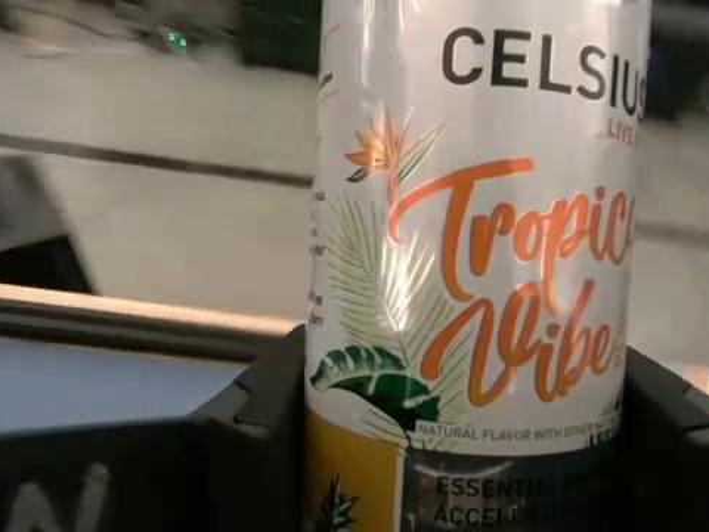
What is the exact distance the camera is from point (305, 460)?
0.074 m

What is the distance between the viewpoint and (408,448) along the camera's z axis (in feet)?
0.234

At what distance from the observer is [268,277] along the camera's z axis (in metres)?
1.456

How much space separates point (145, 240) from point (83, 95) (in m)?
0.940

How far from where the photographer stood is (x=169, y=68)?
7.556 ft

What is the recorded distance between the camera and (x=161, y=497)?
38mm

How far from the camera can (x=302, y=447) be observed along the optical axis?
7.2cm

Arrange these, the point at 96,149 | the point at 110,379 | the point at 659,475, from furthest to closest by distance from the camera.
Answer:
the point at 96,149 > the point at 110,379 > the point at 659,475

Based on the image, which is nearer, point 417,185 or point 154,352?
point 417,185

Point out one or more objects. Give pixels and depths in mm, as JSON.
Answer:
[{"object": "tall slim can", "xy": [476, 266], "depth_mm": 69}]

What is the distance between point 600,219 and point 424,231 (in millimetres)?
28

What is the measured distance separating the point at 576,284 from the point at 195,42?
9.190 ft

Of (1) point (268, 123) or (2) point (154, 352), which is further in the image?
(1) point (268, 123)

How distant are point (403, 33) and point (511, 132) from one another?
0.073 feet

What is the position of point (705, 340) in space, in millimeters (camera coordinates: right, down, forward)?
(1126, 241, 1409)

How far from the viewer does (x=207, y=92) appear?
7.199 feet

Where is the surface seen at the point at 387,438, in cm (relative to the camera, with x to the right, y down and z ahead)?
(0.5, 2.6, 7.2)

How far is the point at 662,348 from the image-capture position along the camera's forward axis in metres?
1.368
